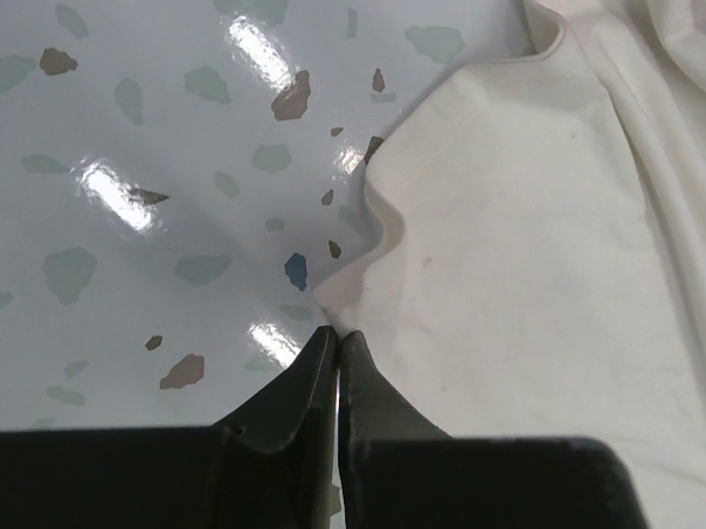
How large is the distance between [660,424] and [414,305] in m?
0.157

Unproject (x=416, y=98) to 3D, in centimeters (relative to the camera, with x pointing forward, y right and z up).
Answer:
(18.2, 2.6, 6.7)

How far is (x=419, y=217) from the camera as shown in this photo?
19.0 centimetres

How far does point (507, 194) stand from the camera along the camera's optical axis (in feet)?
0.636

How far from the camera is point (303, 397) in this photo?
8.9 cm

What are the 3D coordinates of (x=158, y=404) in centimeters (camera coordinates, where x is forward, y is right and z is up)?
(19.0, -8.1, -5.8)

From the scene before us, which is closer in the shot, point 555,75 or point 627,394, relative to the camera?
point 555,75

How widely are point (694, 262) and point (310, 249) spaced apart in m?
0.180

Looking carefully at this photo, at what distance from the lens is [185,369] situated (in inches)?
7.43

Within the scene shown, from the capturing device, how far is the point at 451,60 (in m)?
0.182

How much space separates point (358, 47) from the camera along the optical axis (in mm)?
173

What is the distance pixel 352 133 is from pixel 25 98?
0.113m

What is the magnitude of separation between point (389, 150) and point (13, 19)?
0.438 ft

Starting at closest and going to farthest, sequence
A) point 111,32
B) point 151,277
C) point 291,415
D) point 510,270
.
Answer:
point 291,415, point 111,32, point 151,277, point 510,270

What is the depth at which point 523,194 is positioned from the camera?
19.5 centimetres

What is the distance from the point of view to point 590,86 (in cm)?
18.4

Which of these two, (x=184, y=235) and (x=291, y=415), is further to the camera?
(x=184, y=235)

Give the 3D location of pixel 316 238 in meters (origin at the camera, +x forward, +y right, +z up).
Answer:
(0.187, -0.015, 0.011)

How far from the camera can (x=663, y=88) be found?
192 millimetres

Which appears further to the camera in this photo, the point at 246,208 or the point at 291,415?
the point at 246,208

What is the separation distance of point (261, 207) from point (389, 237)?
5.4 cm

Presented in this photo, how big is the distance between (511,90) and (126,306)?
17.5 cm

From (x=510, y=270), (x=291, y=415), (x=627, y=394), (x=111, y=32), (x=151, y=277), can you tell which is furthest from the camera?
(x=627, y=394)
